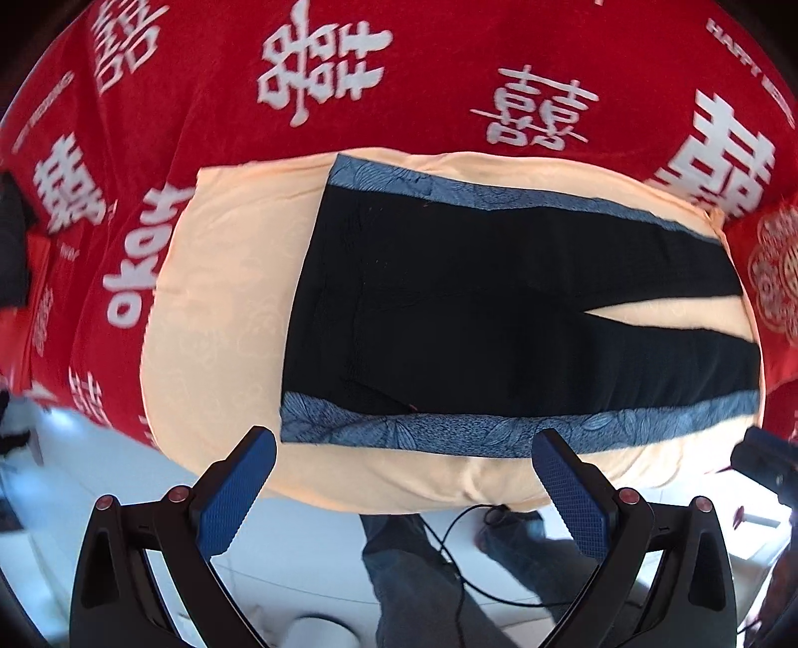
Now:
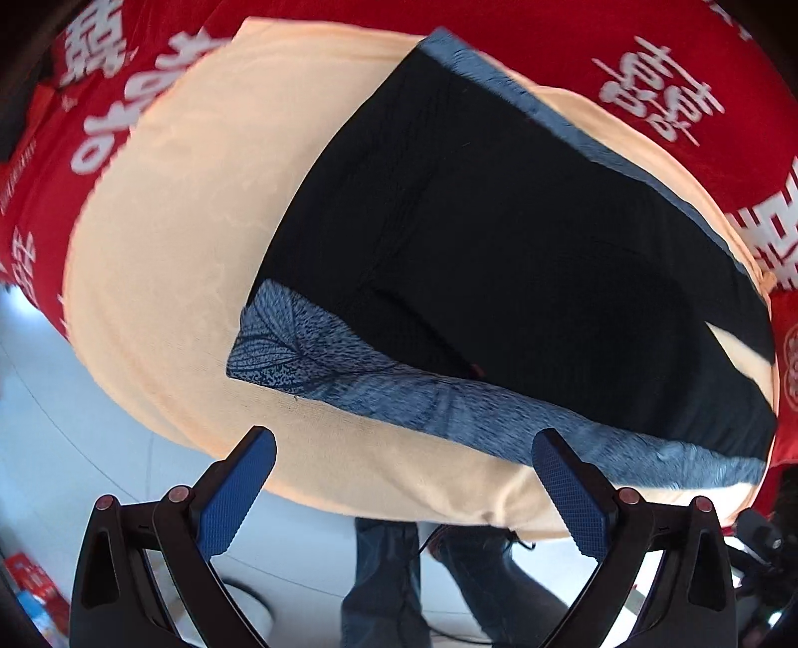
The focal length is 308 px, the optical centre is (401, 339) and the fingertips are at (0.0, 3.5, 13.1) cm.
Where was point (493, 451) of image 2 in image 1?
[435, 451]
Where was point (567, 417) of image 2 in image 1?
[484, 420]
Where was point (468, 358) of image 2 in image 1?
[405, 401]
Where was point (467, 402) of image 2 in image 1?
[406, 427]
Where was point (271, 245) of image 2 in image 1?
[284, 372]
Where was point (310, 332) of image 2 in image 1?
[315, 412]
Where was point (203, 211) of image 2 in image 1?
[235, 351]
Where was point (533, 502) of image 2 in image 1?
[496, 480]
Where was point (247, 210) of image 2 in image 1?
[262, 347]
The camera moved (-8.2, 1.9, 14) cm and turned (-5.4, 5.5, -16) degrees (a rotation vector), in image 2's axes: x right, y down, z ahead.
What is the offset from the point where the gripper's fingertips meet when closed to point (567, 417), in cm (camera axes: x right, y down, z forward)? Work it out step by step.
Match in image 1: (484, 420)
Lens distortion: too large to triangulate
Estimated depth ≈ 18.8 cm
Right of the camera ≈ 11.6 cm
Down from the camera ≈ 5.5 cm
From the fingertips = (right, down, depth) - fingertips = (11.6, 5.5, 18.8) - (0.0, 3.5, 13.1) = (11.6, 2.0, 5.7) cm
Would closing now pinch that exact spot? no
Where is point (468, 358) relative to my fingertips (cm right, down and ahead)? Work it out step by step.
Match in image 1: (405, 401)
Lens distortion: small
Corrected for the turn = (405, 401) rotated by (5.4, -5.5, 16) degrees = (363, 367)
Disparity in x = 363 - 468 = -105 px
Pixels from centre = 363 - 401 = -38 px
Depth = (focal length · move right - pixels from centre · move ahead) / disparity = (308 · (-8.2) - (-38) · 14) / (-105) = (-2525.6 - (-532)) / (-105) = -1993.6 / (-105) = 19.0 cm
Right of the camera = (x - centre x) · depth / focal length = (468 - 401) · 19.0 / 308 = 4.1 cm
Down from the camera = (y - centre y) · depth / focal length = (358 - 339) · 19.0 / 308 = 1.2 cm
From the fingertips = (right, down, depth) - fingertips = (4.1, 1.2, 19.0) - (0.0, 3.5, 13.1) = (4.1, -2.3, 5.9) cm
Would closing now pinch that exact spot? no
